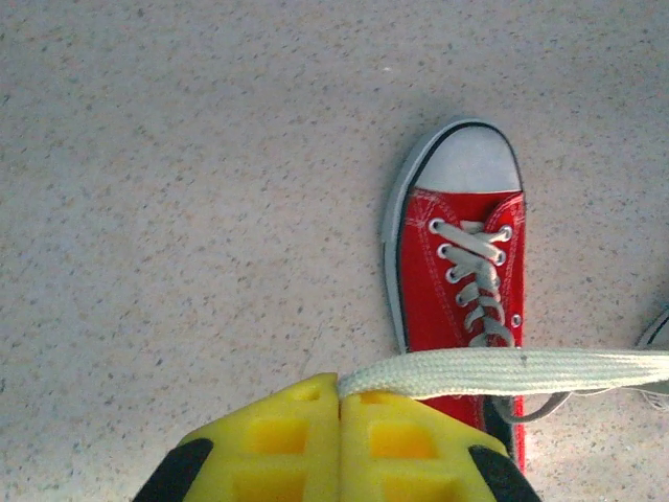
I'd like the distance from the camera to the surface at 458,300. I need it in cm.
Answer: 24.8 centimetres
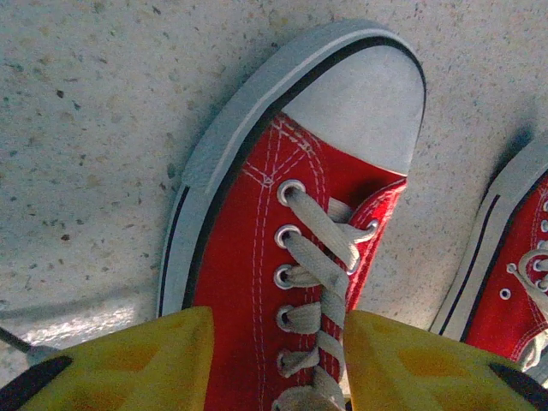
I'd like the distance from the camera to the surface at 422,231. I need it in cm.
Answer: 23.6 centimetres
